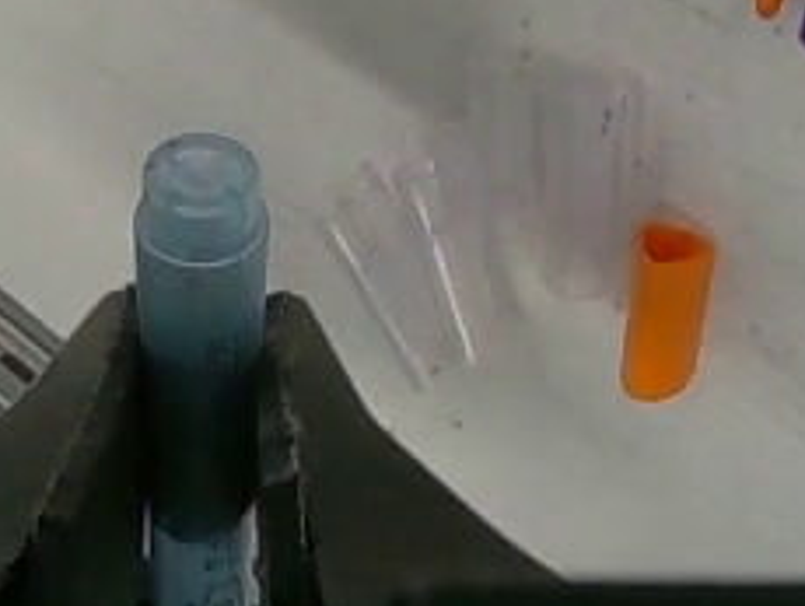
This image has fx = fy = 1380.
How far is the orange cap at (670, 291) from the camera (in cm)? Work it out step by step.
True span ~ 3.3 cm
Opposite edges: (659, 402), (678, 217)
Span in pixels = sqrt((678 - 659)**2 + (402 - 217)**2) = 186 px
Distance = focal length * true span / span in pixels = 1380 * 3.3 / 186 = 24.5 cm
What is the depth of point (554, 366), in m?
0.26
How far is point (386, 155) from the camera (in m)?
0.27
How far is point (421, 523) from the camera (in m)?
0.09
